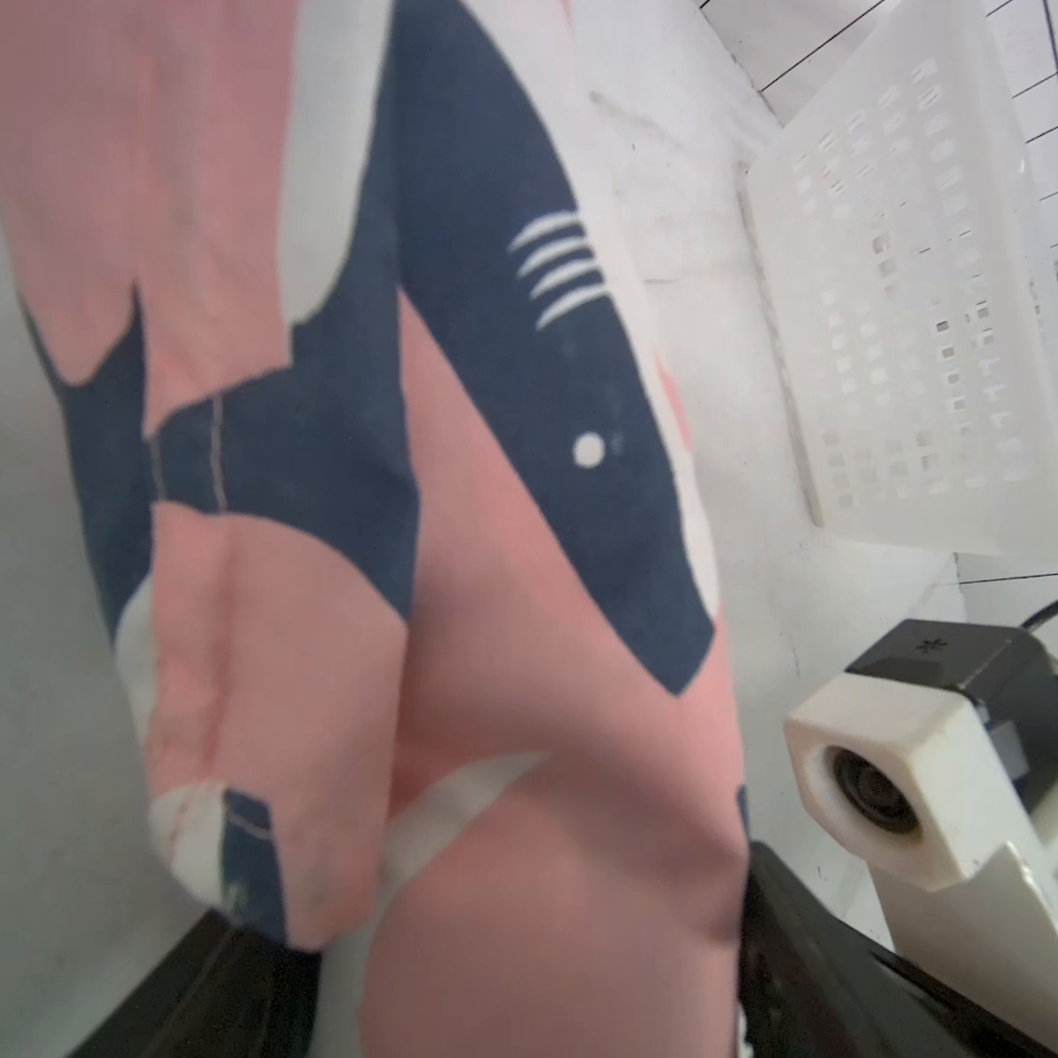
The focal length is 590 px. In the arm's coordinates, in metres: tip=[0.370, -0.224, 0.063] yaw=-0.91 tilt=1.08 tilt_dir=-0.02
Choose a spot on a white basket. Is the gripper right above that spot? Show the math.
White basket: pixel (890, 189)
Going straight down, the gripper lands at: (303, 825)
Offset right in the picture ≈ 0.294 m
Offset up in the picture ≈ 0.301 m
Picture right, in the arm's axes = (cos(yaw), sin(yaw)) = (cos(-0.91), sin(-0.91)) = (0.614, -0.790)
Picture up, in the arm's axes = (-sin(yaw), cos(yaw)) = (0.790, 0.614)
Move = offset right × picture right + offset up × picture up = 0.294 × (0.614, -0.790) + 0.301 × (0.790, 0.614) = (0.418, -0.047) m
Target = tip + move = (0.370, -0.224) + (0.418, -0.047) = (0.788, -0.271) m
Length of the move = √(0.418² + (-0.047)²) = 0.421 m
Lined up (within 0.02 m)? 0.421 ≥ 0.02, so no
